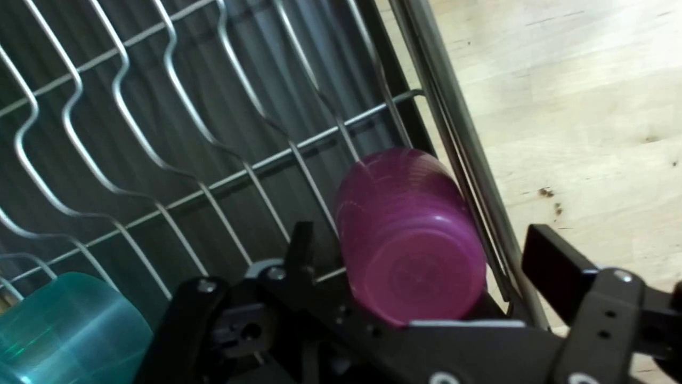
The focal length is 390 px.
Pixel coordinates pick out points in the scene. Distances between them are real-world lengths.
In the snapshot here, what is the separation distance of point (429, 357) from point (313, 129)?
0.181 metres

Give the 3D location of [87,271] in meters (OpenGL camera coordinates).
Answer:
(-0.172, -0.052, -0.262)

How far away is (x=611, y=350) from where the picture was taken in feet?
0.257

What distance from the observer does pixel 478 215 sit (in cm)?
17.8

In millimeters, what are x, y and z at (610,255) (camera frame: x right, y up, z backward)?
(207, -48, -304)

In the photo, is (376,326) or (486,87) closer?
(376,326)

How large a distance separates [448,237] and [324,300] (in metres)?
0.074

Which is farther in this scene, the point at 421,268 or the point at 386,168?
the point at 386,168

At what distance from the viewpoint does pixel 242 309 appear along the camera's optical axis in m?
0.110

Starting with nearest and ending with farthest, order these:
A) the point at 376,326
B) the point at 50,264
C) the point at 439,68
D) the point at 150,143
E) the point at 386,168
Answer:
the point at 376,326
the point at 439,68
the point at 386,168
the point at 150,143
the point at 50,264

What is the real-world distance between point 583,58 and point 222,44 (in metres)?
0.231

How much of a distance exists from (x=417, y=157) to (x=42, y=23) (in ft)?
0.691

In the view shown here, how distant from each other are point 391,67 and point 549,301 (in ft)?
0.476

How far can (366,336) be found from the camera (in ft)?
0.273

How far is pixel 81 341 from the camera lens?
0.834ft

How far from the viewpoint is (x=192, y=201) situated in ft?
0.816

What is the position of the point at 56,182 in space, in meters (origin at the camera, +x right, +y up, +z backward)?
(-0.180, 0.007, -0.245)

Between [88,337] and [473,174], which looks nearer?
[473,174]

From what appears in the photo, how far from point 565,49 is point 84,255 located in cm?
34.3

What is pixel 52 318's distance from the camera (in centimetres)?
24.3

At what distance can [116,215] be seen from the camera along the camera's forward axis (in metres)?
0.250

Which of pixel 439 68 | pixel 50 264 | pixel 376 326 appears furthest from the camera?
pixel 50 264

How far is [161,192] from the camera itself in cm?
24.6
